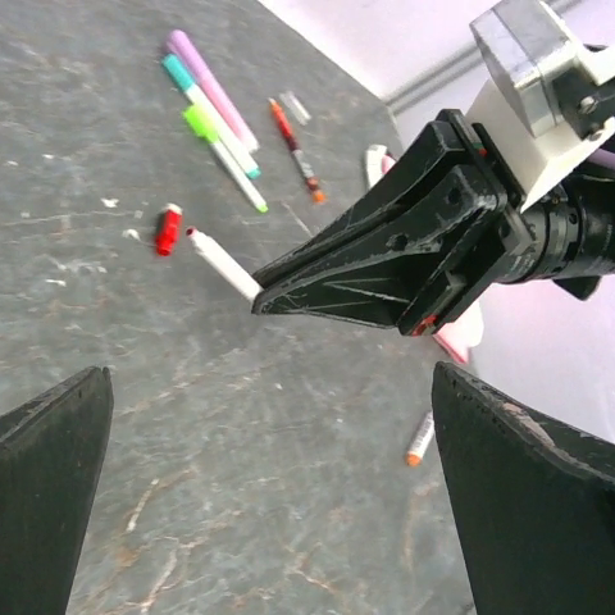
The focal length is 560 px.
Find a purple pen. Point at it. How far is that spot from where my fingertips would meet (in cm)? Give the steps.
Where the fingertips would meet: at (270, 378), depth: about 14.9 cm
Purple pen: at (180, 45), depth: about 46.4 cm
Forward = object depth - fingertip depth = 46.4 - 14.9 = 31.5 cm
Right of the fingertips: about -8.0 cm
Down from the fingertips: about -24.0 cm
Total distance = sqrt(forward^2 + right^2 + down^2) = sqrt(31.5^2 + (-8.0)^2 + (-24.0)^2) = 40.4 cm
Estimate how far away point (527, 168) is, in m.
0.23
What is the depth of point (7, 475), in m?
0.09
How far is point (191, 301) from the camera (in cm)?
39.0
